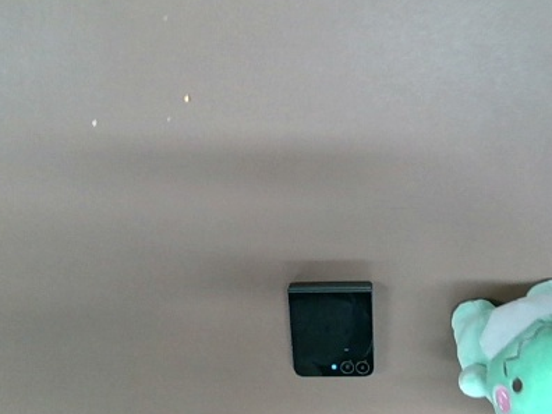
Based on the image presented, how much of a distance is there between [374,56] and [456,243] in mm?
163

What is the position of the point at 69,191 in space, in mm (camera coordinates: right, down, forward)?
(-175, -12, 484)

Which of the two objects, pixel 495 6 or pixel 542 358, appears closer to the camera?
pixel 542 358

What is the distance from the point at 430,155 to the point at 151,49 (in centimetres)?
23.6

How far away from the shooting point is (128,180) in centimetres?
47.2

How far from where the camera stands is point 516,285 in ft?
1.398

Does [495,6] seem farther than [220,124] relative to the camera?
No

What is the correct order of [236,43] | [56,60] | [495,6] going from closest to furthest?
[495,6] → [236,43] → [56,60]

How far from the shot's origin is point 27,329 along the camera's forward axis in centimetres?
52.0

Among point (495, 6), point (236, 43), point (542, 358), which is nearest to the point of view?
point (542, 358)

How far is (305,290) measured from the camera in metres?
0.447

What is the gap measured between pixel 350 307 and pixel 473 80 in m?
0.205

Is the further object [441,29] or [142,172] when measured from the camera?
[142,172]

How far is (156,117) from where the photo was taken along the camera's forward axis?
17.96 inches

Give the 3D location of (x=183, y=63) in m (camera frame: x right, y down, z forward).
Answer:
(-0.072, -0.113, 0.443)

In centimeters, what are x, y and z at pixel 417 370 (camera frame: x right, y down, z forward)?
(12.4, 14.4, 45.8)

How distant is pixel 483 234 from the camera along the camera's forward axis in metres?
0.424

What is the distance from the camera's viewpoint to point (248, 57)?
432 mm

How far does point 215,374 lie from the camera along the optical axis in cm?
49.5

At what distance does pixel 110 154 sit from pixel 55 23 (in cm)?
11.0

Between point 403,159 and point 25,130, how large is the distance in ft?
1.036

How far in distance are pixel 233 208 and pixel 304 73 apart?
12.5 centimetres

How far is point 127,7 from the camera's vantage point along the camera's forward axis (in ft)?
1.451
